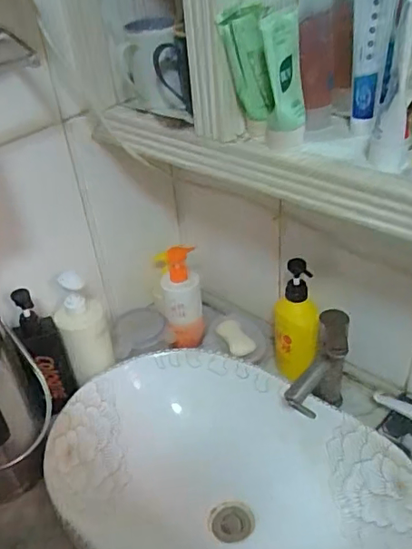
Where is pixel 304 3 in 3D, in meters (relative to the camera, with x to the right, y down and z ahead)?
(0.102, -0.280, 0.589)

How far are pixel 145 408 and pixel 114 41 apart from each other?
567 millimetres

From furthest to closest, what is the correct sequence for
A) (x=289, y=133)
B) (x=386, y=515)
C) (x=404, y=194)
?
(x=386, y=515), (x=289, y=133), (x=404, y=194)

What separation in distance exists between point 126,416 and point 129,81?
526 millimetres

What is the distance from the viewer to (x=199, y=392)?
0.910 meters

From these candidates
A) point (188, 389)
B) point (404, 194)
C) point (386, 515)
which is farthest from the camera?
point (188, 389)

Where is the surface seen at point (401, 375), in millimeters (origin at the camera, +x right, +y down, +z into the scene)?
(308, 160, 834)

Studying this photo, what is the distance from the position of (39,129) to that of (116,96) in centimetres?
12.0

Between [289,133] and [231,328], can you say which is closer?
[289,133]

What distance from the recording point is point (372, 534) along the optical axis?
2.319ft

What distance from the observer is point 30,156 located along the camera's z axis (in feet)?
2.519

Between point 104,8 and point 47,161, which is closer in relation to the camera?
point 47,161

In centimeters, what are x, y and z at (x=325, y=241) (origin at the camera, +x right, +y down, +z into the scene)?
(17.4, -4.5, 79.0)

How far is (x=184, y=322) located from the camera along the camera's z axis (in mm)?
968

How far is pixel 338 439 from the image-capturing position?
0.794m

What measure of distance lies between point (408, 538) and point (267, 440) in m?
0.260

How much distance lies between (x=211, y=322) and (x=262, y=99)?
0.496m

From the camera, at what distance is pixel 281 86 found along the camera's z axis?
592 millimetres

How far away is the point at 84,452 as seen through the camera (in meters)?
0.823

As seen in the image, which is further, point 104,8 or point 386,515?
point 104,8

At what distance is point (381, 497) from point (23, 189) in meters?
0.676

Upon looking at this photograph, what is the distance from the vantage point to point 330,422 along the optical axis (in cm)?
80.6

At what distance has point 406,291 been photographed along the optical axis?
75.0 centimetres
